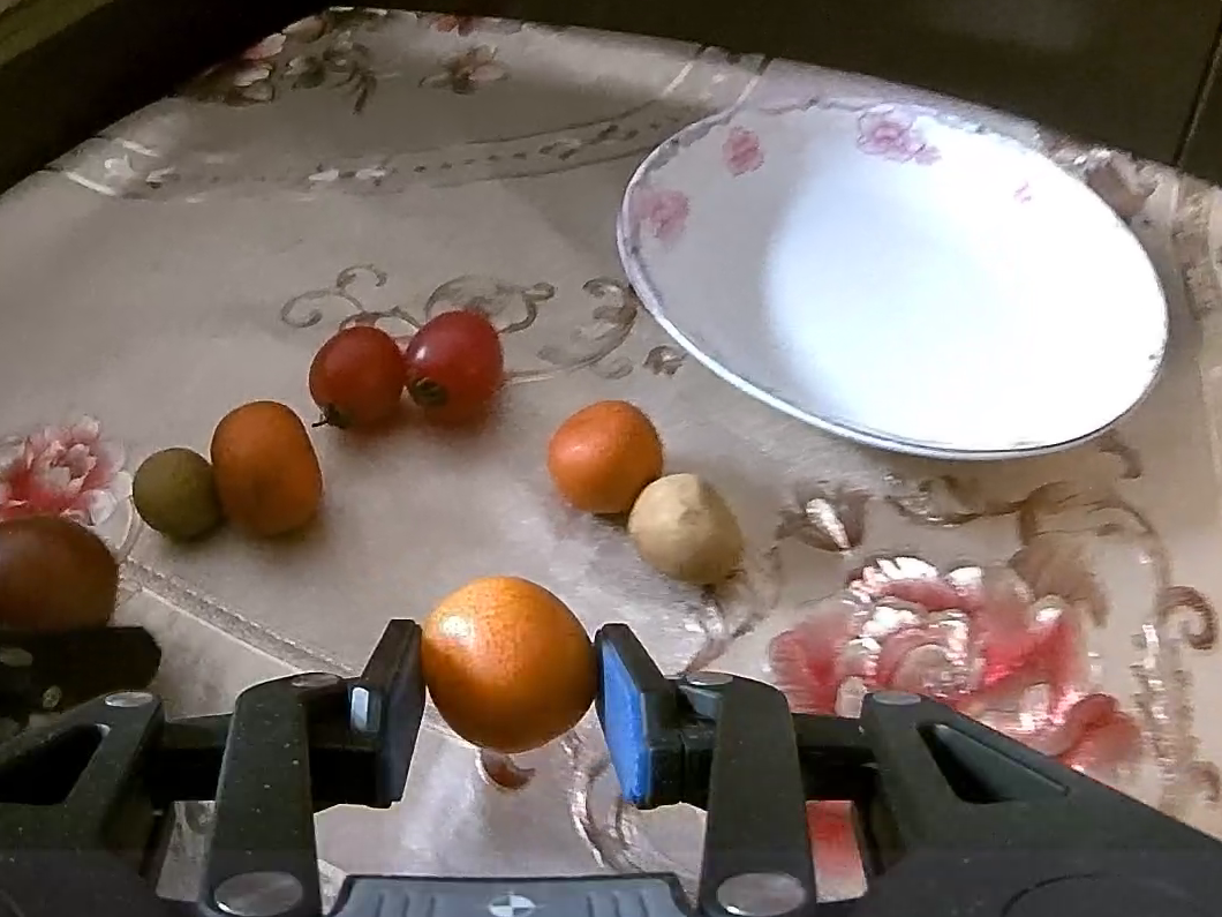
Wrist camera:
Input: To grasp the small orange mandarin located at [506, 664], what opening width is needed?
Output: around 25 millimeters
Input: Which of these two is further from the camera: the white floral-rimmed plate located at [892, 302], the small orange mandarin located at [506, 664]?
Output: the white floral-rimmed plate
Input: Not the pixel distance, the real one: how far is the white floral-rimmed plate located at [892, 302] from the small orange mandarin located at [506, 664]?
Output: around 191 millimeters
